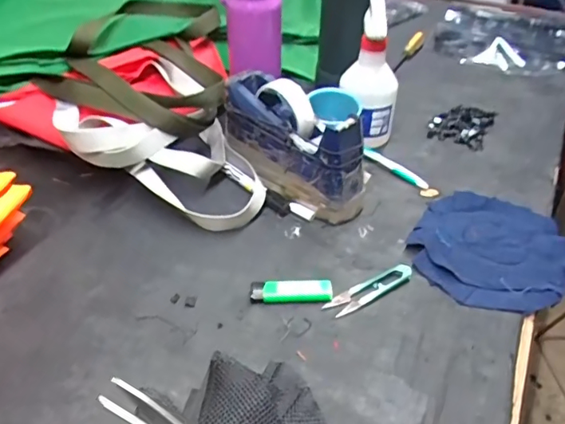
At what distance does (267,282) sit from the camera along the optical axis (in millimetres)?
502

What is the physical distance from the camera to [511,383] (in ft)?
1.423

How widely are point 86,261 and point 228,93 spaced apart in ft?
0.858

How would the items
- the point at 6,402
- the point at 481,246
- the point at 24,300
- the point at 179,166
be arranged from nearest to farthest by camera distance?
the point at 6,402 → the point at 24,300 → the point at 481,246 → the point at 179,166

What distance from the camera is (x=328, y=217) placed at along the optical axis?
1.922 ft

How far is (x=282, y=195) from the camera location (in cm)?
61.7

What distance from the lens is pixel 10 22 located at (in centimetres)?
78.8

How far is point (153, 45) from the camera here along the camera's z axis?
27.99 inches

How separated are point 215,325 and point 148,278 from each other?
0.320ft

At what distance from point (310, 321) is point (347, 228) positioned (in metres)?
0.139

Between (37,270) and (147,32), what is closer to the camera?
(37,270)

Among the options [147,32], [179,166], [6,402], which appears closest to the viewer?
[6,402]

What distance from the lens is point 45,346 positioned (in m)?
0.456

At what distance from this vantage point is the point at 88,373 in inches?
17.14

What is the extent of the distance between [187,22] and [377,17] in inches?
12.14

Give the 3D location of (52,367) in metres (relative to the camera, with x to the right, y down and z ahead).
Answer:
(-0.202, 0.136, 0.438)

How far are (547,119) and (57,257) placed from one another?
711 millimetres

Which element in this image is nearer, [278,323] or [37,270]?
[278,323]

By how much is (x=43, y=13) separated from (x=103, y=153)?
423 millimetres

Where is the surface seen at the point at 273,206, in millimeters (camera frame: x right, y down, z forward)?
(-11, -7, 611)

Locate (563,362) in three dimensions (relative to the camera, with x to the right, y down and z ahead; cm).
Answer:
(76.1, 40.7, 135.4)

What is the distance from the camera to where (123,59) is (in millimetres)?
723

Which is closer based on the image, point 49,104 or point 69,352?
point 69,352
